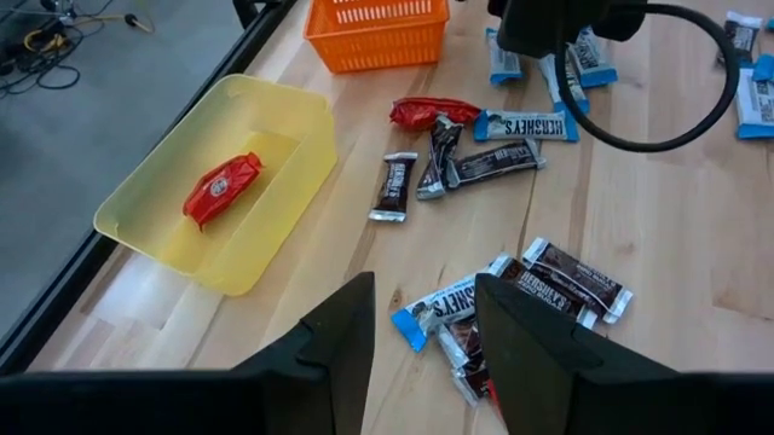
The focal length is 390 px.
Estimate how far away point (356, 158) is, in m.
0.383
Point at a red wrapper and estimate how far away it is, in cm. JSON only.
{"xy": [226, 180], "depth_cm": 36.3}
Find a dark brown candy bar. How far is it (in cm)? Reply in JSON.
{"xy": [584, 284], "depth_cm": 27.8}
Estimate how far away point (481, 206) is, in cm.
33.5
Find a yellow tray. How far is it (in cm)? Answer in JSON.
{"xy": [259, 116], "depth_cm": 40.3}
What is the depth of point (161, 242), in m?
0.356
